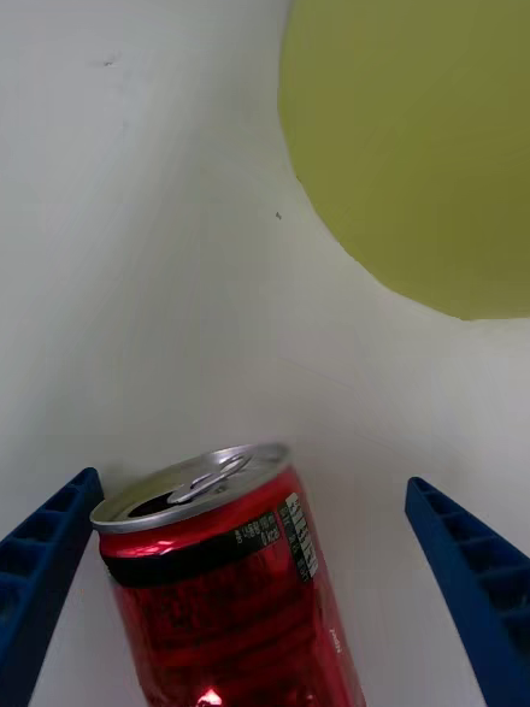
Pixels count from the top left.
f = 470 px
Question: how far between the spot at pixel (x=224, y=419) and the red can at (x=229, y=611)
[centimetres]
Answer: 6.4 centimeters

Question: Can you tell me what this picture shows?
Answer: A shiny red drink can with a black band sits between two blue gripper fingers over a pale surface, with a flat yellow-green rounded shape in the upper right.

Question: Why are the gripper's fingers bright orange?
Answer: They aren't orange; the gripper's fingers are blue.

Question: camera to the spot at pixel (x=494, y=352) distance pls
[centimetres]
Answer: 17.8 centimeters

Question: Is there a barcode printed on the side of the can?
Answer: Yes, there is.

